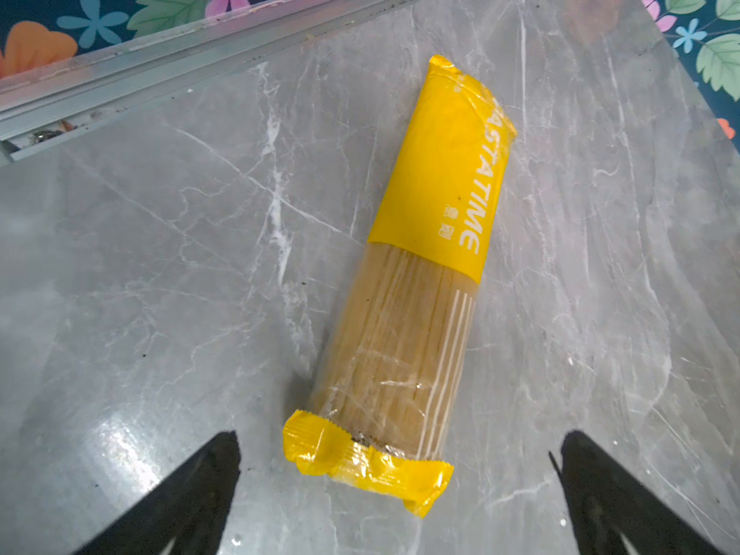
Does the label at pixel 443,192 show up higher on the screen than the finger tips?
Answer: Yes.
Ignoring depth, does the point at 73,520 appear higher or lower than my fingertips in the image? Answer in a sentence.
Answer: In the image, the point at 73,520 appears lower than the fingertips.
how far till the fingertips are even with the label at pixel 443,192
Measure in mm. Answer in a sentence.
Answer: The gripper's remaining advance to be level with the label at pixel 443,192 is 150 millimeters.
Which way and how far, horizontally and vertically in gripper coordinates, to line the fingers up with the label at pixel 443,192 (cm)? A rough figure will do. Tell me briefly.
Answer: Shift 3 centimeters to the right and 3 centimeters up.
